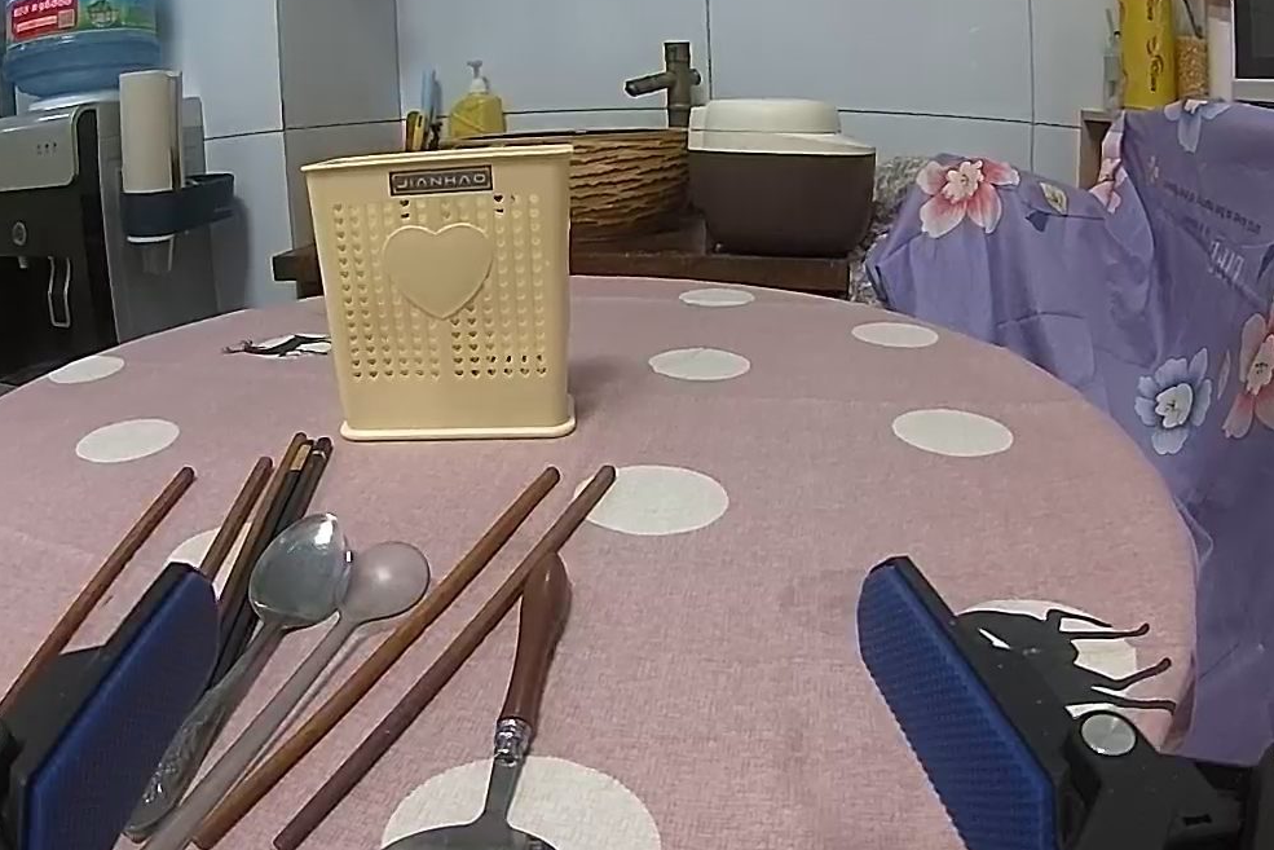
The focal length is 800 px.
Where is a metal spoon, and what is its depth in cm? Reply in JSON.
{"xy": [300, 580], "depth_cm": 28.2}
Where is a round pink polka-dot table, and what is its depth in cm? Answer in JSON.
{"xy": [796, 538], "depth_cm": 31.5}
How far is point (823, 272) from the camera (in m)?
0.901
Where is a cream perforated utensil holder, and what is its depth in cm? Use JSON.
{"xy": [454, 295], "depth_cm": 41.4}
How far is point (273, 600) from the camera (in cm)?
27.4
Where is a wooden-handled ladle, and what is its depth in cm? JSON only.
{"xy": [497, 800], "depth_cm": 18.9}
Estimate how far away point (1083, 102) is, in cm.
112.9
